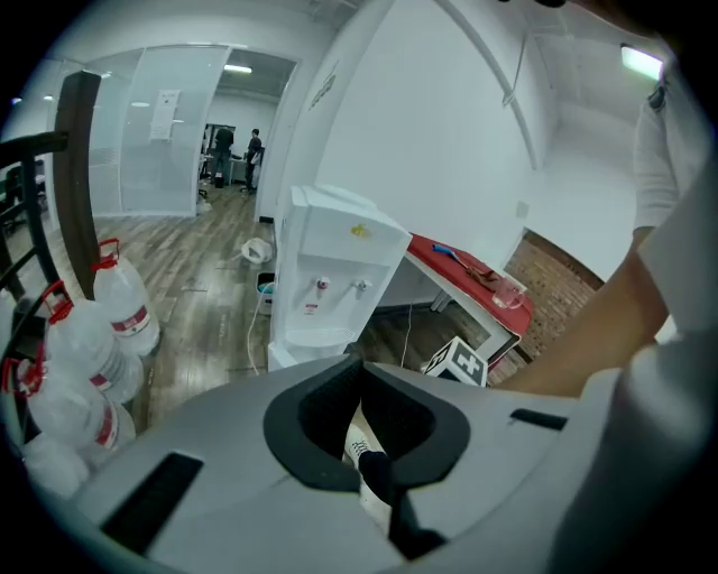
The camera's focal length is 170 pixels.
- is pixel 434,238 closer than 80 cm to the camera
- No.
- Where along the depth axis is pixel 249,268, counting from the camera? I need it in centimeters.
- Its depth is about 132.3 cm.
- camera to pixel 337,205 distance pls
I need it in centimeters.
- Estimated at 31.3 cm.
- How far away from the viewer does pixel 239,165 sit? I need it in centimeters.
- About 330.1 cm from the camera.
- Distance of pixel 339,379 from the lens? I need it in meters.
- It's 0.079 m away.
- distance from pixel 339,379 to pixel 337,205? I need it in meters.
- Close to 0.311 m.
